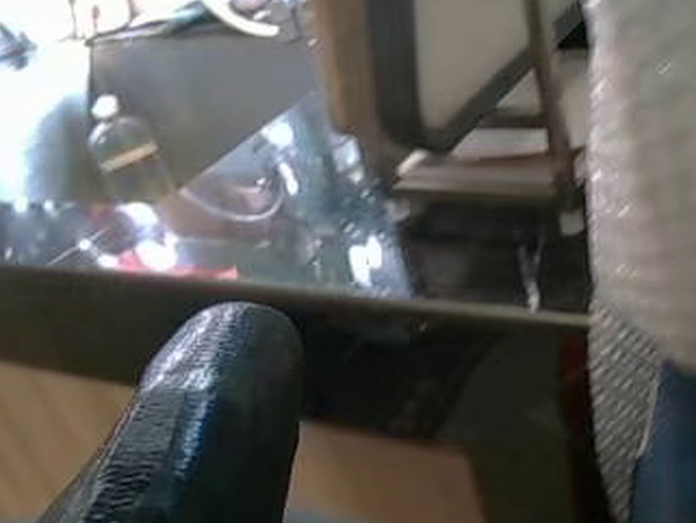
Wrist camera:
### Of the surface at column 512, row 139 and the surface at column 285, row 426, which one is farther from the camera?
The surface at column 512, row 139.

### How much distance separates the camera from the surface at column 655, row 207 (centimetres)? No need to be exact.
20 centimeters.

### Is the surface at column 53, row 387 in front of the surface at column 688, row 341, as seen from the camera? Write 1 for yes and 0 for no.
0

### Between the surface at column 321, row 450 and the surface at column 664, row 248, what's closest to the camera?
The surface at column 664, row 248.

